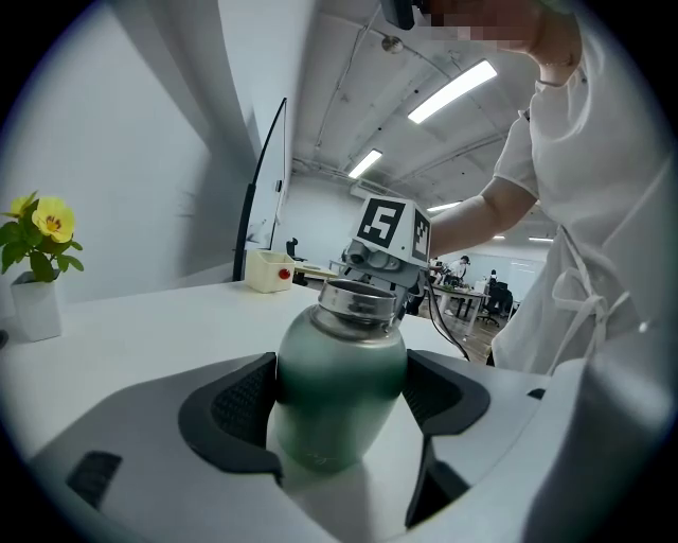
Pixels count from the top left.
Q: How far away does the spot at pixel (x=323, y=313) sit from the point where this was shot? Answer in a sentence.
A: The range from the camera to the spot at pixel (x=323, y=313) is 3.4 inches.
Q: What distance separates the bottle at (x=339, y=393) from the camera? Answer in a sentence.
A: The camera is separated from the bottle at (x=339, y=393) by 2.8 inches.
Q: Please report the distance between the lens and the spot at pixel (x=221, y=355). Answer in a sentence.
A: The spot at pixel (x=221, y=355) lies at roughly 5.9 inches from the camera.
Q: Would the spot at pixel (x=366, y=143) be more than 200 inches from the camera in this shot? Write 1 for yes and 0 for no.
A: 0
